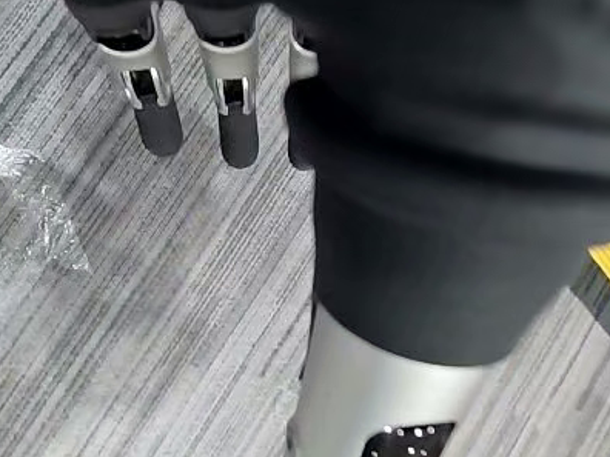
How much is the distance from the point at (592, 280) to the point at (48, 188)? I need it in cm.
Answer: 102.3 centimetres
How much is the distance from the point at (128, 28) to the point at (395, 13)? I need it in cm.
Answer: 8.7 centimetres
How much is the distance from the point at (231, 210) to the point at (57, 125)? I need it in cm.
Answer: 23.8 centimetres
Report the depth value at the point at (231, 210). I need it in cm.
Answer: 66.5 centimetres
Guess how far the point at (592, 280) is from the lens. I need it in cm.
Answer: 98.7 centimetres
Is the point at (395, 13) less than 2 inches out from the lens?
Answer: no
